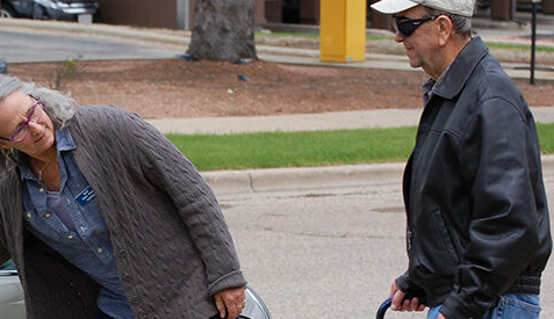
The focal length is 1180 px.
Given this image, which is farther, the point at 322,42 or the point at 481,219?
the point at 322,42

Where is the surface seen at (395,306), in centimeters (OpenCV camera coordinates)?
(35, 44, 353)

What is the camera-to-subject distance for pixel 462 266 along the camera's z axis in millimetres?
3142

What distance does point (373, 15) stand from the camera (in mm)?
31799

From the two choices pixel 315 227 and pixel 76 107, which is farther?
pixel 315 227

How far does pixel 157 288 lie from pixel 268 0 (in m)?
28.2

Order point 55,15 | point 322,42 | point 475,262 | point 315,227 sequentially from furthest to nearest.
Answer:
point 55,15 → point 322,42 → point 315,227 → point 475,262

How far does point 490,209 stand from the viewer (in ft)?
10.2

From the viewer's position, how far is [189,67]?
17.7 m

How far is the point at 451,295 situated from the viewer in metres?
3.17

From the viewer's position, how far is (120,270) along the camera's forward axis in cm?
341

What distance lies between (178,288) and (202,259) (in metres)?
0.11

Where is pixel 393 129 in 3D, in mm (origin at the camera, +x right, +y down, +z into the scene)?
(1321, -344, 13438)

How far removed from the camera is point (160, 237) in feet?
11.3

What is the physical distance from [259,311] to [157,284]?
94 centimetres

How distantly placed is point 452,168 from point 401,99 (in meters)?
13.4

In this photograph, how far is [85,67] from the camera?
58.3 ft

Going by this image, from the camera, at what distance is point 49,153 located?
343 centimetres

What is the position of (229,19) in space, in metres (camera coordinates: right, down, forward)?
(-0.73, -2.15, 17.95)

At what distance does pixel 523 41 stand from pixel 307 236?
19603 mm

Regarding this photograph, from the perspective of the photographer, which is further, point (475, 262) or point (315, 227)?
point (315, 227)

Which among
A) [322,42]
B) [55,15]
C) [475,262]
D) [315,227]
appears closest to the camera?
[475,262]

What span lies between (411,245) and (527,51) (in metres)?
20.5
